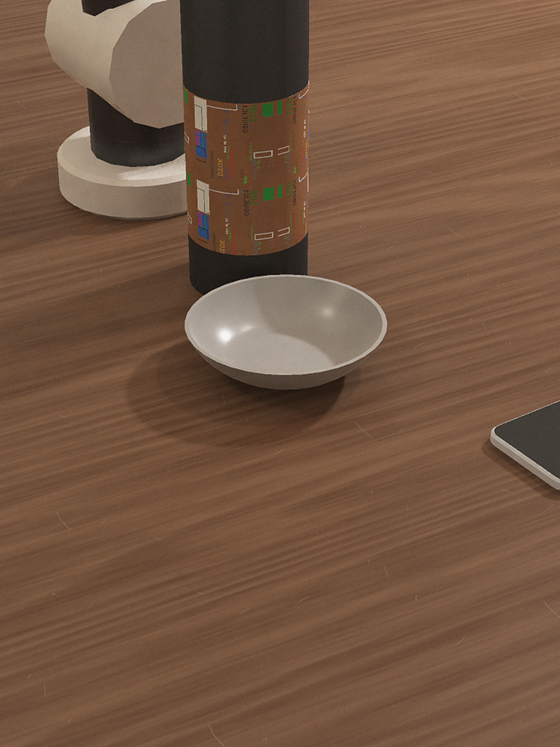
Does point <229, 92> lie beyond 100 in of the camera? Return JSON. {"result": false}
how about point <406, 7>, is it farther than 93 in from the camera
Return JSON. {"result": false}
Give the depth of the bowl seen at <286, 330> relative to the camera. Measure in inches. Return JSON. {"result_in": 46.3}
Compute the depth of point <230, 339> in camera coordinates. Measure in inches. Return JSON. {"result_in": 45.7}
Which is at a greater distance from the camera, point <68, 282> or point <459, 467>? Return JSON. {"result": "point <68, 282>"}
Point <507, 262>: more than 29 in from the lens or not? Return JSON. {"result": true}
What is the distance between the camera and point <117, 368>? Measure in inches. Return JSON. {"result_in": 45.0}
